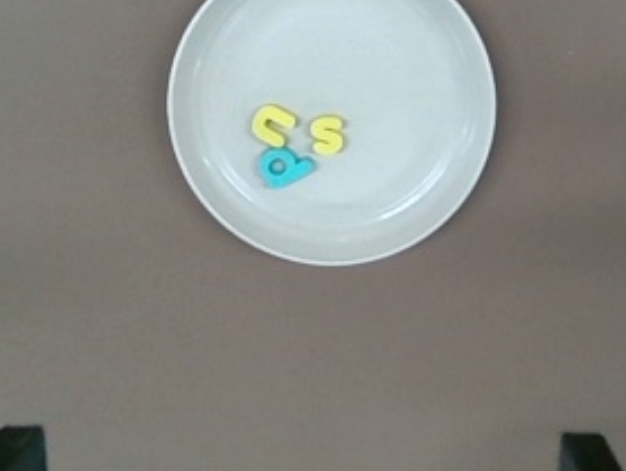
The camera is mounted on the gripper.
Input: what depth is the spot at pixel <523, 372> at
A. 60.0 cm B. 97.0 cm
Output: A
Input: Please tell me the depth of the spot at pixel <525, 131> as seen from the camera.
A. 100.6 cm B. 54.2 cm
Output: B
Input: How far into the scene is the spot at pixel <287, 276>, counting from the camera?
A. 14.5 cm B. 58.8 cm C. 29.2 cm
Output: B
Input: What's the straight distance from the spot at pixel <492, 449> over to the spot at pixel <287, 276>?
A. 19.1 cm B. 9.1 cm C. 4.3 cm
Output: A
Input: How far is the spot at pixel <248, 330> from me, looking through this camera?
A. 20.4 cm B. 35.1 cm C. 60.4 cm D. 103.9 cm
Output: C
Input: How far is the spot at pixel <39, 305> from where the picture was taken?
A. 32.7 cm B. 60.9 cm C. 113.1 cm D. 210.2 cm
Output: B
